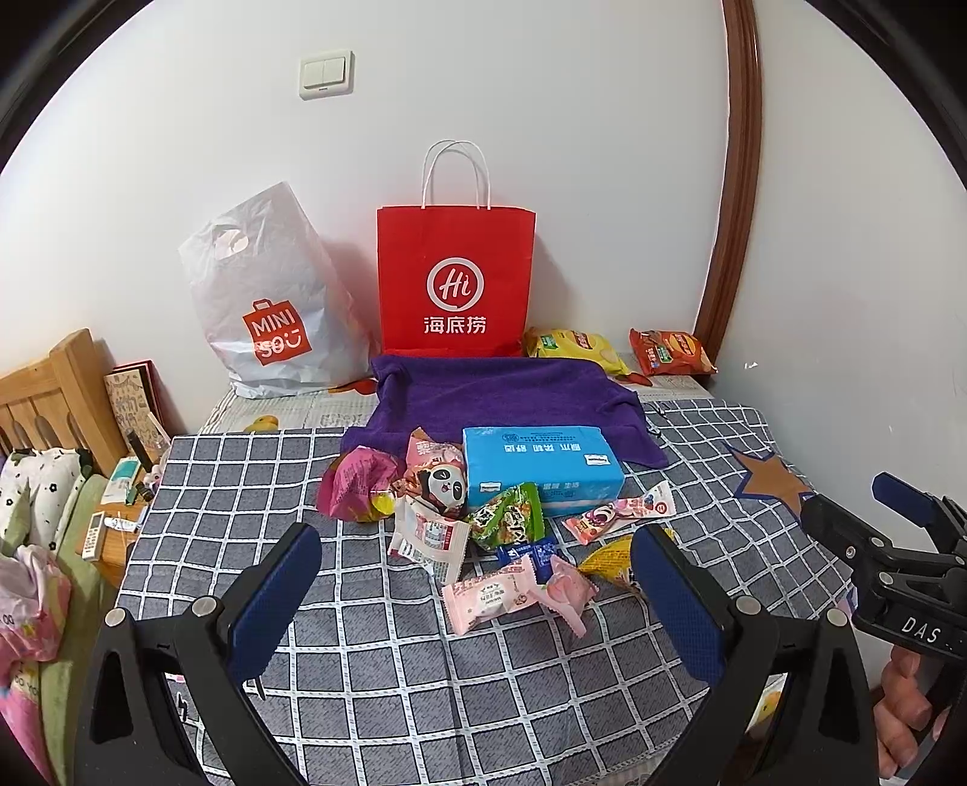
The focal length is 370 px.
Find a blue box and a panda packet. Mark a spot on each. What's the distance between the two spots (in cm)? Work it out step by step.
Blue box: at (572, 465), depth ≈ 35.2 cm
Panda packet: at (434, 476), depth ≈ 31.9 cm
Offset in the image plane ≈ 12.9 cm
Depth offset = 35.2 − 31.9 = 3.3 cm
Distance = √(offset in the image plane² + depth offset²) = √(12.9² + 3.3²) = 13.3 cm
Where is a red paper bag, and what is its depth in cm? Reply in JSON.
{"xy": [454, 266], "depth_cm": 51.4}
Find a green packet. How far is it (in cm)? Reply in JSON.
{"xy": [512, 517], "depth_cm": 31.4}
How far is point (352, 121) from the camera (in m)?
0.426
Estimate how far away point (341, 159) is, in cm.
46.4
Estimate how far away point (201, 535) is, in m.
0.297
